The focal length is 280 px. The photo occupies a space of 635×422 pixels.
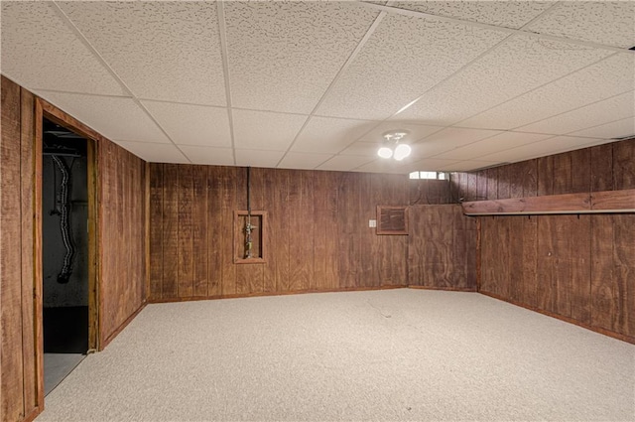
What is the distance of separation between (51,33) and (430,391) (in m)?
2.88

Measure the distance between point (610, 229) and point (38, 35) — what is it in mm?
4664

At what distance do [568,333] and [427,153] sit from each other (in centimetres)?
244

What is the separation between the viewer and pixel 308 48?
126 cm

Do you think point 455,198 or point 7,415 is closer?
point 7,415

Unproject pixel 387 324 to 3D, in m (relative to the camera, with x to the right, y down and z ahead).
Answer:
(0.81, 1.31, 3.28)

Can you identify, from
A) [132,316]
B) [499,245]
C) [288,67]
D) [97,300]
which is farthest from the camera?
[499,245]

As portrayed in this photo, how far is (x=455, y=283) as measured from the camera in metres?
4.71

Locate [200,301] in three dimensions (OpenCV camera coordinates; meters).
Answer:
(-1.71, 1.33, 4.14)

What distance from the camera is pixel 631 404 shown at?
1.87 meters

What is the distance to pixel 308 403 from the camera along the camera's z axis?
6.20 ft

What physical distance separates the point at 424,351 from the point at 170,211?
3725mm

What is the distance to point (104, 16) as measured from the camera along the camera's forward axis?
40.8 inches

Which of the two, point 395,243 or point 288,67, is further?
point 395,243

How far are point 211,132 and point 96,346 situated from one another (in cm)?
223

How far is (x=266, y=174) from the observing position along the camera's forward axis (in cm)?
450

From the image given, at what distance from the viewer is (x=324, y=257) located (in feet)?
15.4

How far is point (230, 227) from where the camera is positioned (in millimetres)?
4355

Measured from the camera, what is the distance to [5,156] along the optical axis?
1552 mm

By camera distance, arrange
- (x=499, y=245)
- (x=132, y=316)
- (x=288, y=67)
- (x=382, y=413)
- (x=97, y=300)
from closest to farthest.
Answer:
(x=288, y=67)
(x=382, y=413)
(x=97, y=300)
(x=132, y=316)
(x=499, y=245)

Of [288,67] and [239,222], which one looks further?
[239,222]

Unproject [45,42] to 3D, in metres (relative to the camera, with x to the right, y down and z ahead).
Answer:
(-1.16, -0.72, 1.20)

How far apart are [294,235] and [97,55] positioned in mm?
3533
